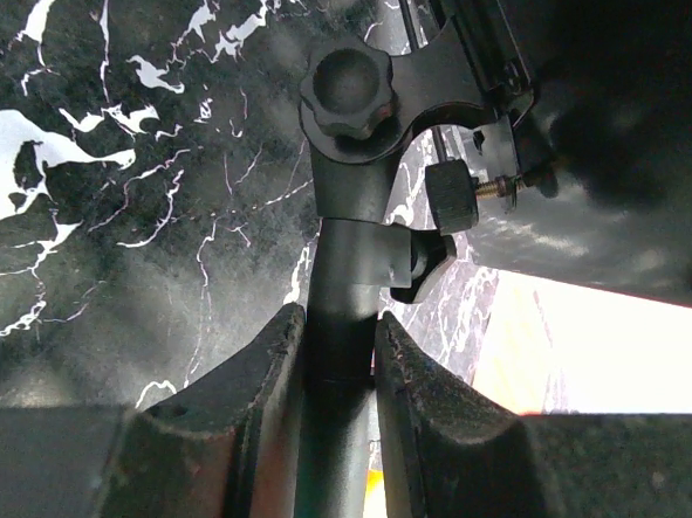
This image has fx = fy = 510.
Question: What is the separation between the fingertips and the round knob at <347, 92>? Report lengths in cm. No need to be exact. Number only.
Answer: 6

